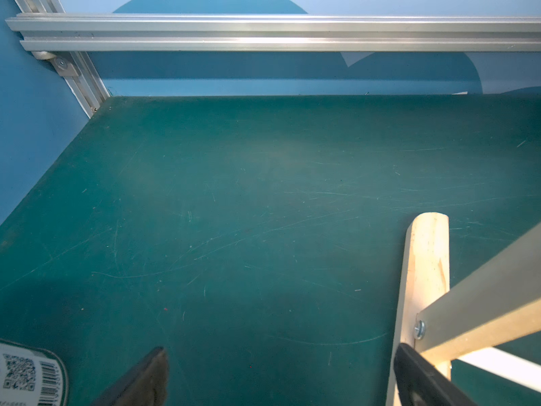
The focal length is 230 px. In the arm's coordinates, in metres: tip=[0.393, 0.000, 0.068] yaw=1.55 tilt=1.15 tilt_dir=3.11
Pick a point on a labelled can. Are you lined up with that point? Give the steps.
Labelled can: pixel (13, 372)
Where the gripper would land if it went straight down: (279, 367)
Offset right in the image ≈ -0.142 m
Offset up in the image ≈ -0.005 m
Image right, in the arm's axes = (cos(yaw), sin(yaw)) = (cos(1.55), sin(1.55)) = (0.021, 1.000)
Image up, in the arm's axes = (-sin(yaw), cos(yaw)) = (-1.000, 0.021)
Move = offset right × image right + offset up × image up = -0.142 × (0.021, 1.000) + (-0.005) × (-1.000, 0.021) = (0.002, -0.142) m
New position = tip + move = (0.393, 0.000) + (0.002, -0.142) = (0.395, -0.142) m
Length of the move = √(0.002² + (-0.142)²) = 0.142 m
Lined up (within 0.02 m)? 0.142 ≥ 0.02, so no
